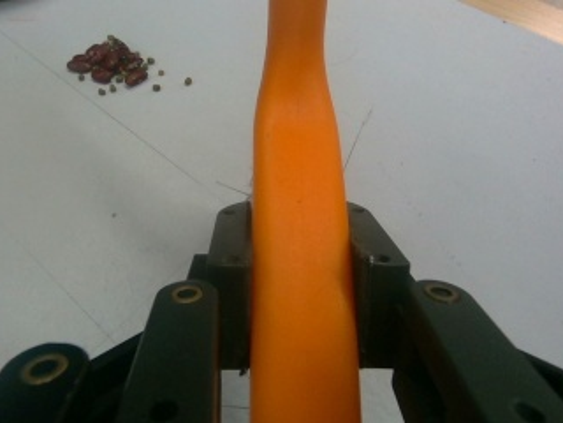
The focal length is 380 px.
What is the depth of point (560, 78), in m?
0.296
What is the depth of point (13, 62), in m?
0.274
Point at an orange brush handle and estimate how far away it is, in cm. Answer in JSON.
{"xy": [305, 344], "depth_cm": 7.7}
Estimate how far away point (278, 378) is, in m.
0.075
